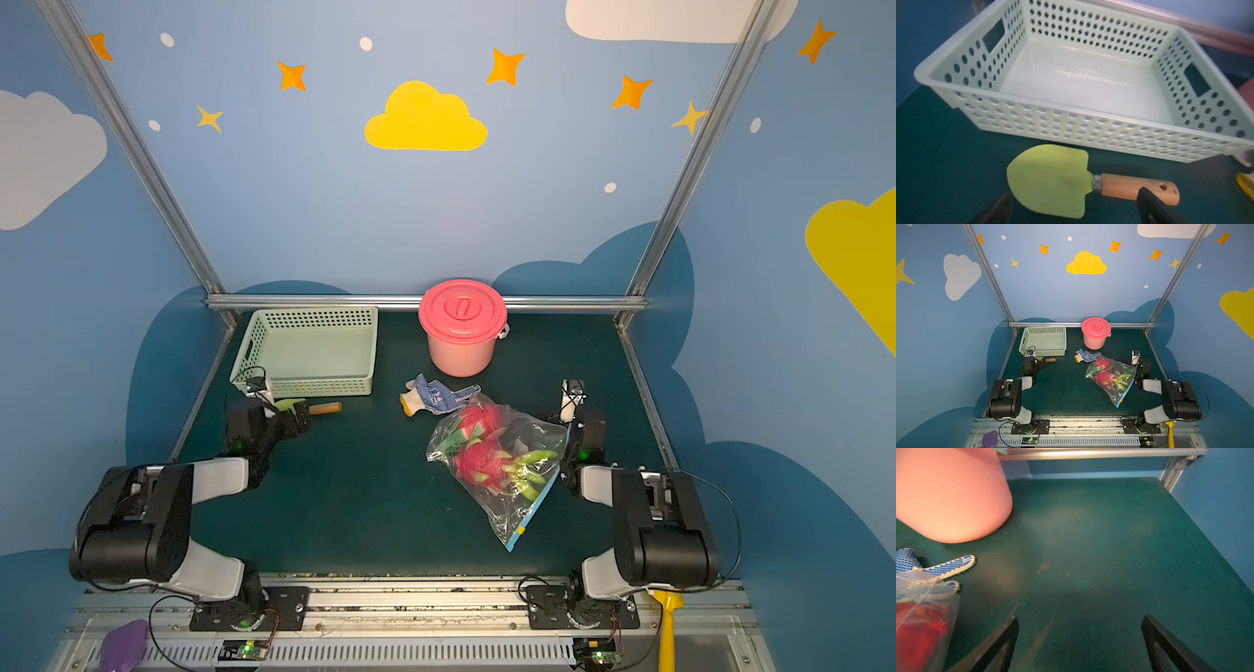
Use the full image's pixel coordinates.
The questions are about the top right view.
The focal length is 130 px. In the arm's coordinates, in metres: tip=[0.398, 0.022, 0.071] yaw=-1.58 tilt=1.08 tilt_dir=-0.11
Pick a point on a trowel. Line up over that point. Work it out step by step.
Trowel: at (1050, 180)
Going straight down, the gripper lands at: (1064, 196)
Offset right in the picture ≈ -0.017 m
Offset up in the picture ≈ 0.015 m
Picture right, in the arm's axes = (cos(yaw), sin(yaw)) = (cos(-1.58), sin(-1.58)) = (-0.009, -1.000)
Picture up, in the arm's axes = (-sin(yaw), cos(yaw)) = (1.000, -0.009)
Move = offset right × picture right + offset up × picture up = -0.017 × (-0.009, -1.000) + 0.015 × (1.000, -0.009) = (0.015, 0.017) m
New position = tip + move = (0.398, 0.022) + (0.015, 0.017) = (0.413, 0.039) m
Length of the move = √(0.015² + 0.017²) = 0.023 m
Lined up before moving (within 0.02 m)? 0.023 ≥ 0.02, so no
